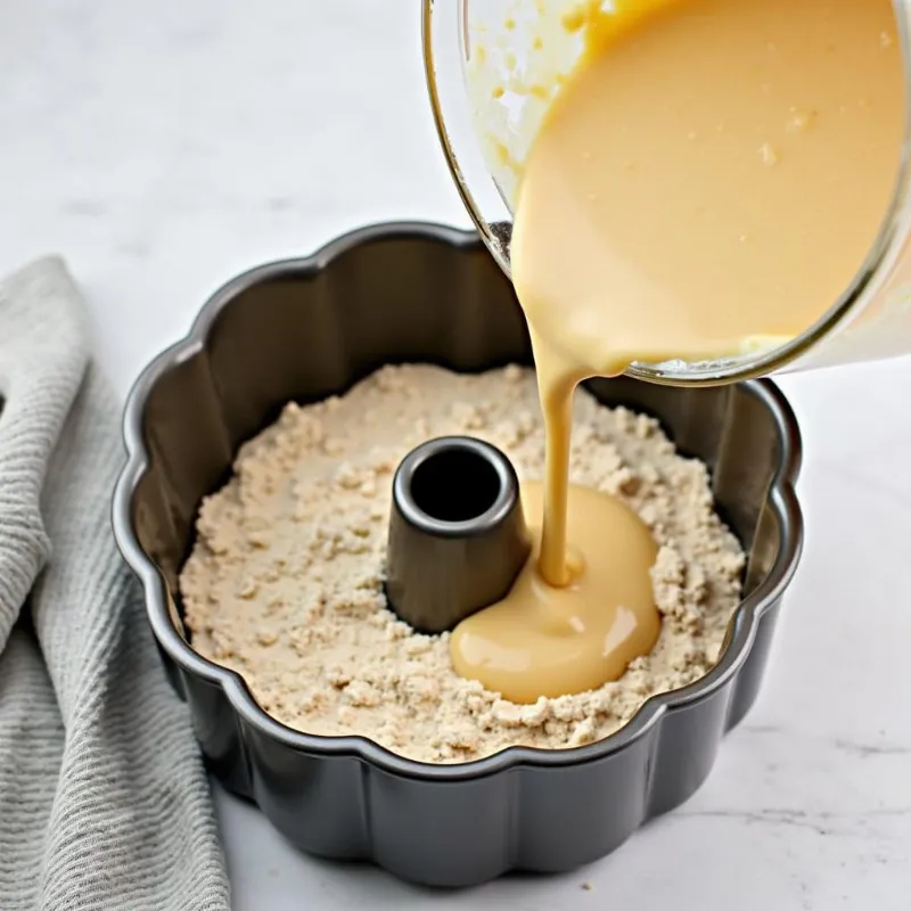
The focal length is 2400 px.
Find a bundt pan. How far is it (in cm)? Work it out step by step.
Pixel: (364, 777)
Edge pixels: (216, 293), (638, 822)
Span in pixels = sqrt((638 - 216)^2 + (822 - 293)^2) = 677 px
Physical span ≈ 24.6 cm
Depth = focal length * physical span / span in pixels = 2400 * 24.6 / 677 = 87.2 cm
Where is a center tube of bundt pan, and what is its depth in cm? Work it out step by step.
Pixel: (452, 532)
Edge pixels: (434, 632), (470, 438)
Span in pixels = sqrt((470 - 434)^2 + (632 - 438)^2) = 197 px
Physical span ≈ 7.2 cm
Depth = focal length * physical span / span in pixels = 2400 * 7.2 / 197 = 87.7 cm
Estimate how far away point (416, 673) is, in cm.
86.6
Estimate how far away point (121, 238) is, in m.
1.046
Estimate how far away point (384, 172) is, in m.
1.067
